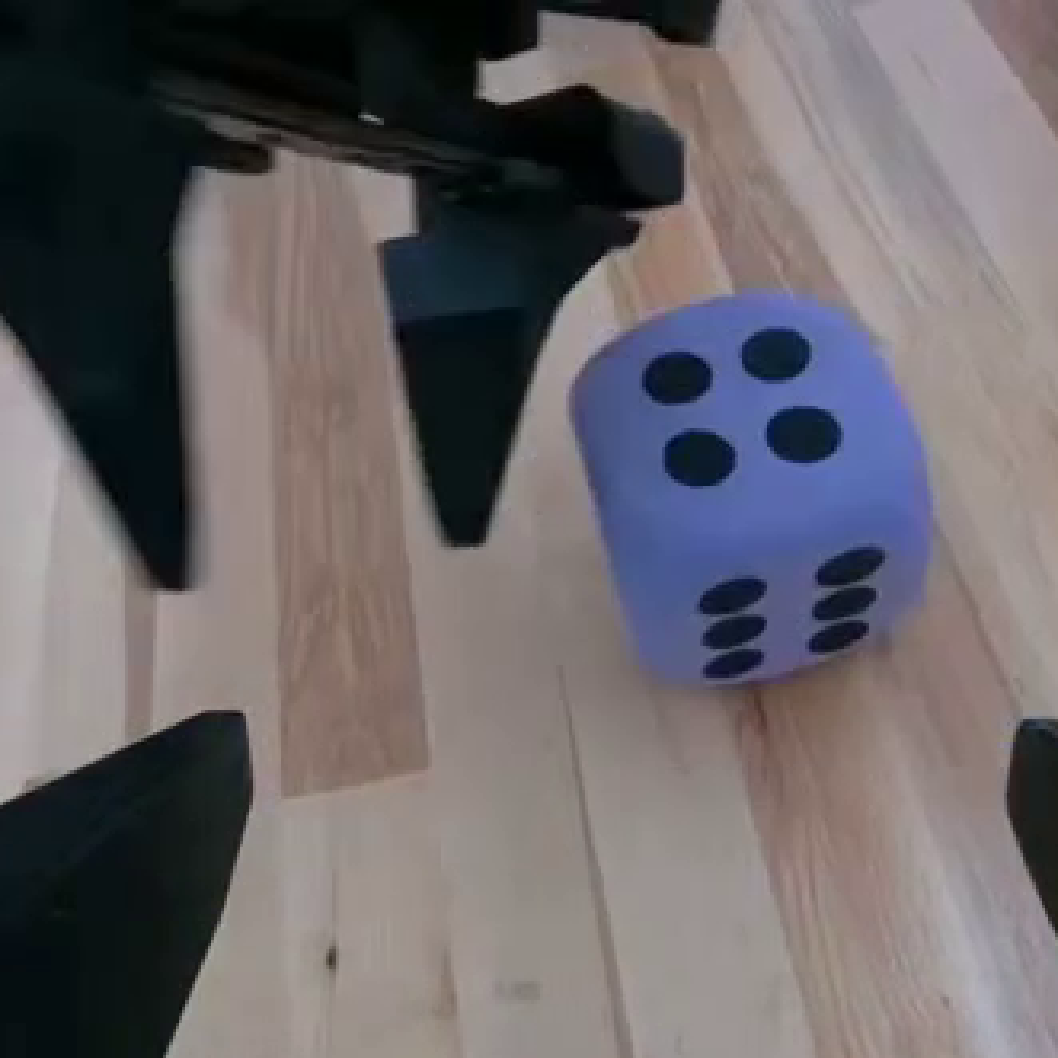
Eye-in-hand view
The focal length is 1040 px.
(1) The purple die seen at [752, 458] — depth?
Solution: 24.5cm
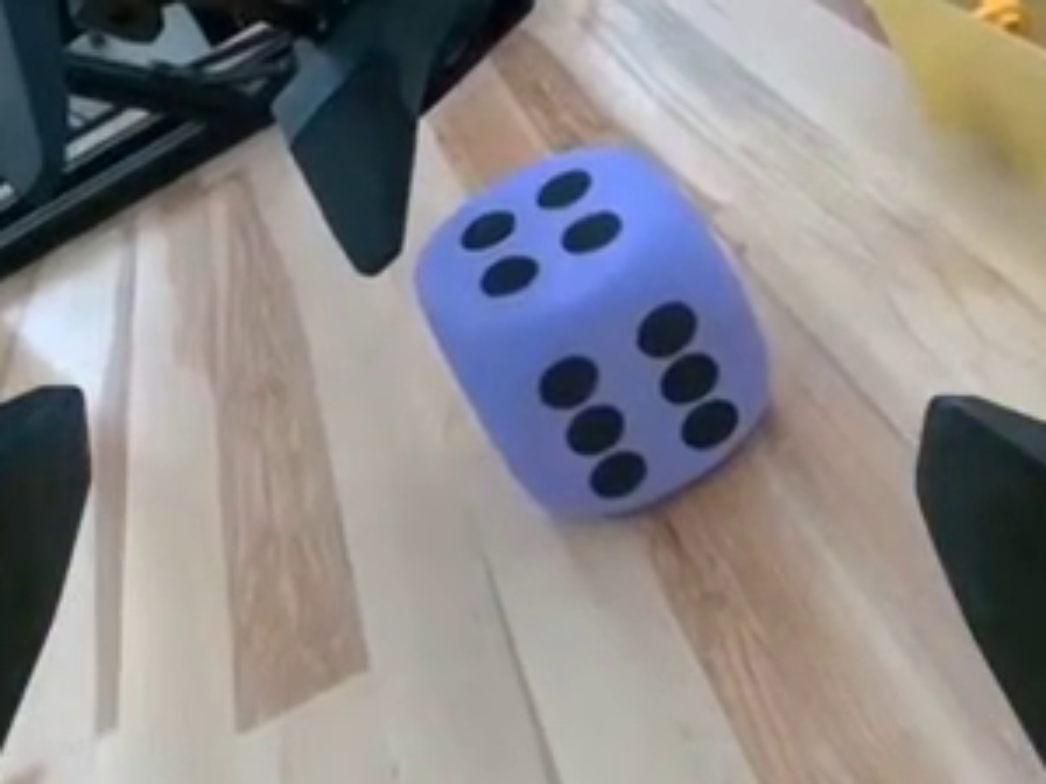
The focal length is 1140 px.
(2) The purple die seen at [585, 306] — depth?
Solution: 29.3cm
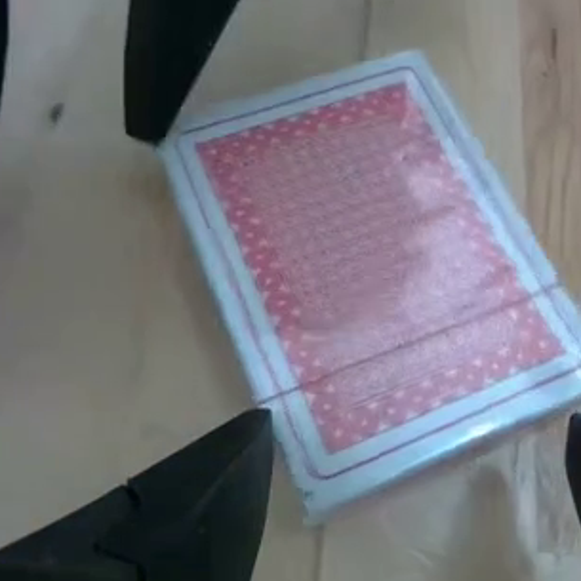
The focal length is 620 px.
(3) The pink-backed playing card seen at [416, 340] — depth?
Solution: 12.4cm
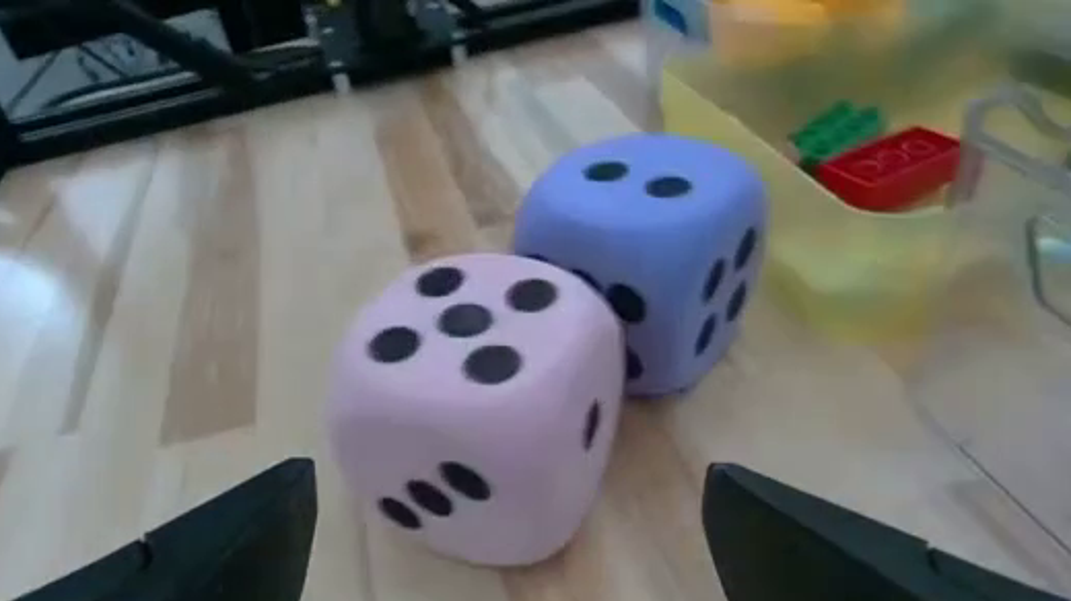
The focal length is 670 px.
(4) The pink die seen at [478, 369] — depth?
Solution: 19.4cm
